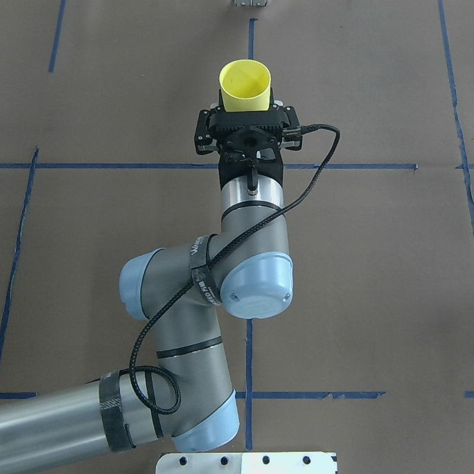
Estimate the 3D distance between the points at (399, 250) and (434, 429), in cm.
28.9
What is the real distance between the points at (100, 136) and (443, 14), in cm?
75.2
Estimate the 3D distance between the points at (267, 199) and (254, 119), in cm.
8.9
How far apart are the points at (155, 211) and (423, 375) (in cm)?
52.6
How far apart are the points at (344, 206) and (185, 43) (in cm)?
47.1
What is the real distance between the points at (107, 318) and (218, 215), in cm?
25.3
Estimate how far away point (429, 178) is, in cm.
89.2
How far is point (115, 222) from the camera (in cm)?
85.7
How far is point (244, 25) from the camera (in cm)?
101.6
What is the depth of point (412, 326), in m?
0.796
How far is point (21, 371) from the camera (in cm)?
76.5
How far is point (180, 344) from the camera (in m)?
0.519
